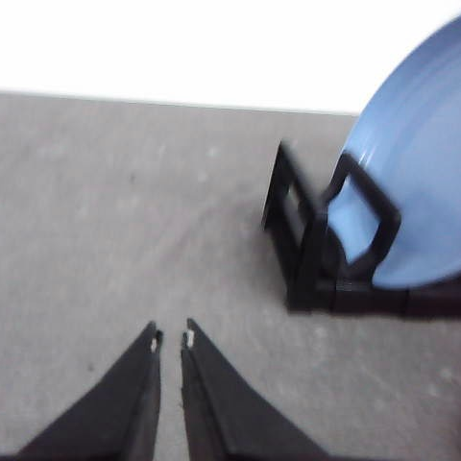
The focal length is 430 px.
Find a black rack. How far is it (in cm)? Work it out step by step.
Location: (323, 282)
Edge pixels: (361, 313), (370, 177)
Apparent span = √((370 - 361)² + (313 - 177)²) = 136 px
Actual span ≈ 9.8 cm
Depth = focal length × actual span / apparent span = 430 × 9.8 / 136 = 31.0 cm
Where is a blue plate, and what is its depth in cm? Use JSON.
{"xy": [407, 136], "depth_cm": 36.0}
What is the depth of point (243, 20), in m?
0.651
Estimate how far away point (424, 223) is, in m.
0.310
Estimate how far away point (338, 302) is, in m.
0.303
